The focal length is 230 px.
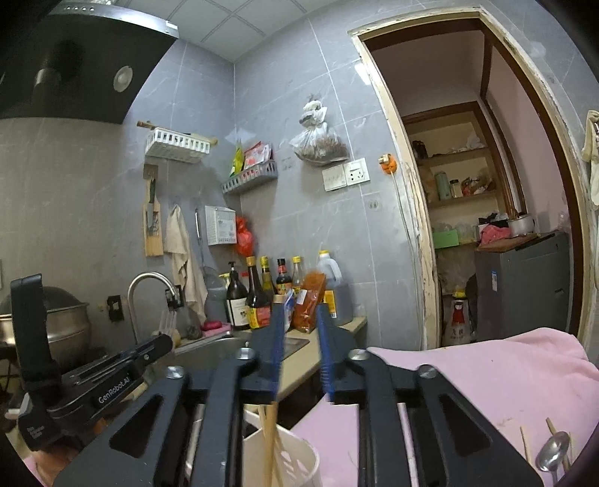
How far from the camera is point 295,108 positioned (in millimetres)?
884

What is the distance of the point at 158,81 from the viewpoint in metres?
0.71

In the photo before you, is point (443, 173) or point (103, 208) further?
point (443, 173)

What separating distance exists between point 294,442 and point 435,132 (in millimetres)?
2339

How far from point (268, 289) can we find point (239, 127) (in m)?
0.86

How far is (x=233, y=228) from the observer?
0.94m

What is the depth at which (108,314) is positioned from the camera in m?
0.53

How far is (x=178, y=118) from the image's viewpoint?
0.82m

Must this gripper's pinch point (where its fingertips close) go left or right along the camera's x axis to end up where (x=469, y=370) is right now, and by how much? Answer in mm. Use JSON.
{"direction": "right", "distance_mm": 288}

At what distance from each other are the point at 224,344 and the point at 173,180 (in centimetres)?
65.8

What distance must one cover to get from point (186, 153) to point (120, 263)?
1.568ft

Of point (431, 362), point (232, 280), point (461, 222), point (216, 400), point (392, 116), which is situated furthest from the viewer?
point (461, 222)

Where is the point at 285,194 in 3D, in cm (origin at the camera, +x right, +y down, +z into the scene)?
(-4.8, -23.0, 93.7)

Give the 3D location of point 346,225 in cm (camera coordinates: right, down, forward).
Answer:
(17.3, -8.6, 79.4)

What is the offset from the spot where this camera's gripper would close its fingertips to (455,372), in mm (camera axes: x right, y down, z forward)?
(268, 170, 151)

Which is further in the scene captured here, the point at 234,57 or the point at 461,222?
the point at 461,222

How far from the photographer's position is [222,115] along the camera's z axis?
1.04 meters

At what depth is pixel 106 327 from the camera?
513 millimetres

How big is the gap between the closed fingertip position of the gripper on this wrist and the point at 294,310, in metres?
0.65

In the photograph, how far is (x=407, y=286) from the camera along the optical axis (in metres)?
0.69

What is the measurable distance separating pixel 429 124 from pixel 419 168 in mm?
465

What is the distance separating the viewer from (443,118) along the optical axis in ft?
5.03

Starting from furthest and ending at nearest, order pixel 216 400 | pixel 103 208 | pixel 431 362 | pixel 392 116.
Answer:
pixel 392 116
pixel 103 208
pixel 431 362
pixel 216 400

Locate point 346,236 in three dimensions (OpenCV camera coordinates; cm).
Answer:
(17.2, -4.9, 79.7)

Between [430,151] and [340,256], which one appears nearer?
[340,256]

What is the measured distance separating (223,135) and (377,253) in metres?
0.93

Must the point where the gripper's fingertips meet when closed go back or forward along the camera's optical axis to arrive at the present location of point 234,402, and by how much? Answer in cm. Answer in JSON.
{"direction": "back", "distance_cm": 7.5}
